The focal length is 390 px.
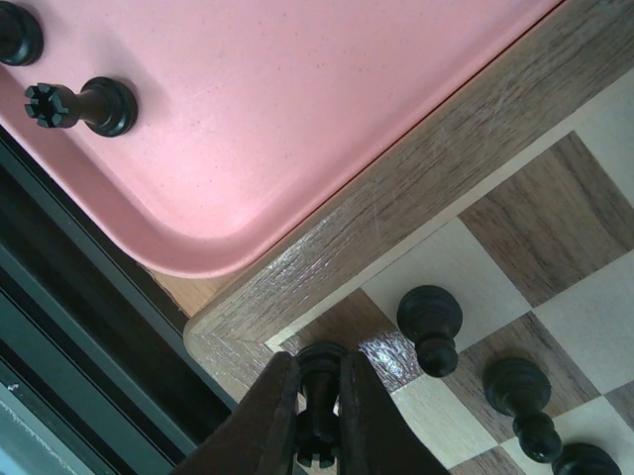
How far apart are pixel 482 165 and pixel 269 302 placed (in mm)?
64

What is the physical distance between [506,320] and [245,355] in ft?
0.237

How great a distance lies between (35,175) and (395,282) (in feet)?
0.517

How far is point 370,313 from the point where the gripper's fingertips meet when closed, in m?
0.020

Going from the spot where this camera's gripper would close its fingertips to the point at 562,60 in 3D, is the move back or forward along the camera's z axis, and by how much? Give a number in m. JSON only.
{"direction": "back", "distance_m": 0.017}

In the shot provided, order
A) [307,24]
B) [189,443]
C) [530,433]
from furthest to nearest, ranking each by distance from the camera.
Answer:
[189,443], [307,24], [530,433]

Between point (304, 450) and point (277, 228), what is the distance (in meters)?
0.058

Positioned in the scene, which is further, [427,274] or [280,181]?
[280,181]

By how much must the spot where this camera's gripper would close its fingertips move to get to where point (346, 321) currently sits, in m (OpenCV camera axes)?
(0.007, -0.011, 0.010)

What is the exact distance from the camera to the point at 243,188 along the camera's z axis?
12.2cm

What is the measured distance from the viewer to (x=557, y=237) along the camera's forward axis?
0.291 feet

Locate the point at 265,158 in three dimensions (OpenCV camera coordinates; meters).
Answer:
(-0.016, -0.024, 0.118)

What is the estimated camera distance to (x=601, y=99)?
7.9 cm

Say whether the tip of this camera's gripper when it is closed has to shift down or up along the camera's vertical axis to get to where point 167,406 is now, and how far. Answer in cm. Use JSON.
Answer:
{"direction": "down", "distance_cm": 3.9}

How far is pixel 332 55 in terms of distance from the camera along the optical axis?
0.350 feet

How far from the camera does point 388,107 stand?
0.108m

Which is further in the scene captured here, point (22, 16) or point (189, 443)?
point (189, 443)

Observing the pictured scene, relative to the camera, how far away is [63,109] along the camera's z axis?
0.098 m

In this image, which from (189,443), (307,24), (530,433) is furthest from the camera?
(189,443)

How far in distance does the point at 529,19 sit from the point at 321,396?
0.101 m

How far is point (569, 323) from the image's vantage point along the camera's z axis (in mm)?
94

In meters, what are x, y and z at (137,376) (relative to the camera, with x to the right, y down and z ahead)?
(-0.076, 0.059, 0.162)

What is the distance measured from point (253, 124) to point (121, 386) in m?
0.124

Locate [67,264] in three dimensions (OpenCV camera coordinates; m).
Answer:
(-0.106, 0.012, 0.163)

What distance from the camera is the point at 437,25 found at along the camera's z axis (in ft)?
0.328

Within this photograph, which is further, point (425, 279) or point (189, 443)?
point (189, 443)

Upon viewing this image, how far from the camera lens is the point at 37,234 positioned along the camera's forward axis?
0.525 ft
